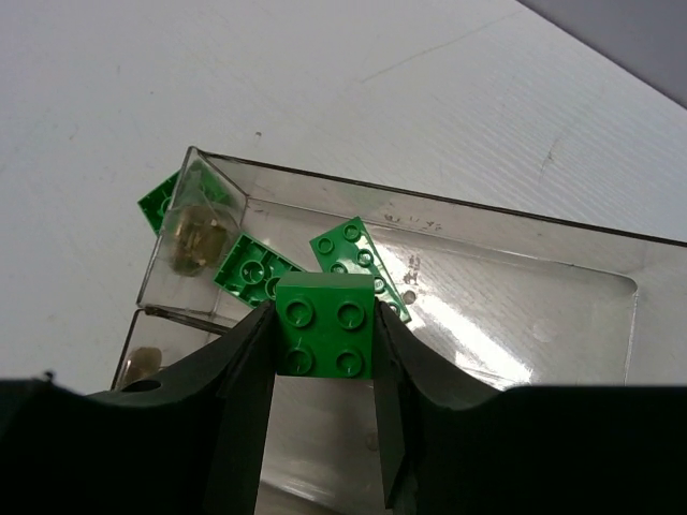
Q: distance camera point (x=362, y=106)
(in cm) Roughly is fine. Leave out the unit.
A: 26
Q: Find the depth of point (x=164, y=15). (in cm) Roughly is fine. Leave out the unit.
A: 30
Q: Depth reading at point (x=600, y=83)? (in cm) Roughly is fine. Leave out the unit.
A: 23
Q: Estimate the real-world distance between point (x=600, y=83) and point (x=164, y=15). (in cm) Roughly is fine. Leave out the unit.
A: 29
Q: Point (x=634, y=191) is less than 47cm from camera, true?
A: yes
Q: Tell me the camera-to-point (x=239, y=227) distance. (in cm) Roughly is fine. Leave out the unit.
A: 24
